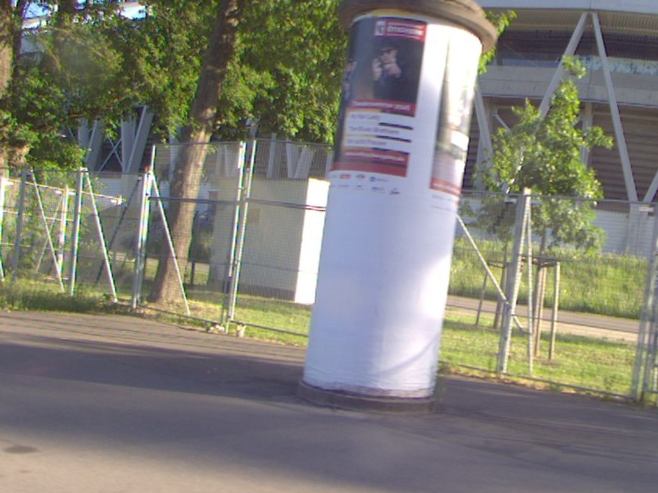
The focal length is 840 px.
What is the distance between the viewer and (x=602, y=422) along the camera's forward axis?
8757 mm

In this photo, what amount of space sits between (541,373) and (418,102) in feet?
19.5

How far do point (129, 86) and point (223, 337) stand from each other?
46.0 feet

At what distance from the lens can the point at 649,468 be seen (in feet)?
21.7

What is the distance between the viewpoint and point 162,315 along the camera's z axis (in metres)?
16.6

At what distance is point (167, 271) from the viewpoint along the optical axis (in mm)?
18504

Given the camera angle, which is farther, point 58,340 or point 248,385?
point 58,340

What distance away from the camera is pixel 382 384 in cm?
807

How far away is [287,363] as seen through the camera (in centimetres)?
1127

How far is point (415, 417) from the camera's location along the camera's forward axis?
26.3 feet

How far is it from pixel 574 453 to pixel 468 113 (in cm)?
348

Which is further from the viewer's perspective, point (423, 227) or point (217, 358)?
point (217, 358)

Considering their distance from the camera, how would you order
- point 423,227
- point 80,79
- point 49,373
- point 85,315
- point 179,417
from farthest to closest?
point 80,79
point 85,315
point 49,373
point 423,227
point 179,417

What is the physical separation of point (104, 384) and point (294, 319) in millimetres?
10815

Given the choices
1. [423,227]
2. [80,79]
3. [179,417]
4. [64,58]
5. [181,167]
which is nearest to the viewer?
[179,417]

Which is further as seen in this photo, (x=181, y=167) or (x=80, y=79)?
(x=80, y=79)

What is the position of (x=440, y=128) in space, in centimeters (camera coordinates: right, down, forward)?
(111, -111, 822)

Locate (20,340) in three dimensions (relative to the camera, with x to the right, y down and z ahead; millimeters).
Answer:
(-3826, 1160, 11107)

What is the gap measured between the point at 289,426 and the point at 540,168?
8.68m

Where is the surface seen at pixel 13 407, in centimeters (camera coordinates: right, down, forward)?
(-251, 126, 710)

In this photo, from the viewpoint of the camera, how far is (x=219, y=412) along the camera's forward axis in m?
7.44

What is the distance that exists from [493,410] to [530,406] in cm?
85

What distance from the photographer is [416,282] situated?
8133 mm
